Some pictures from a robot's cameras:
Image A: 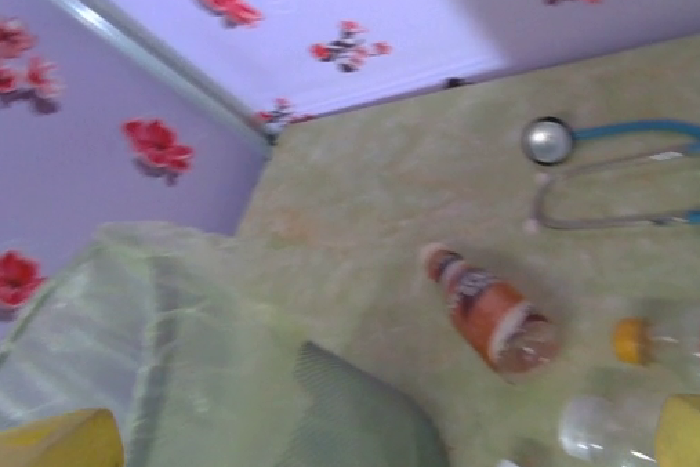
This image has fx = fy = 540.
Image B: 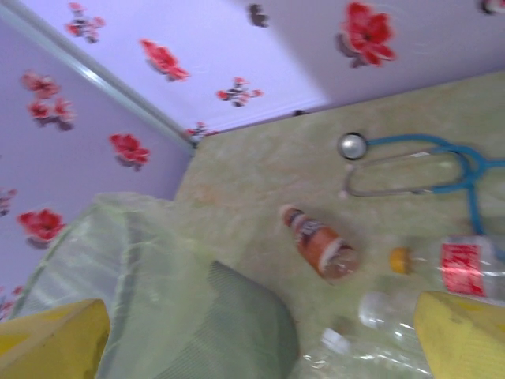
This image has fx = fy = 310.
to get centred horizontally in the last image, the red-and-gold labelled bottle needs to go left.
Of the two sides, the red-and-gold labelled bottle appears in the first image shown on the right.
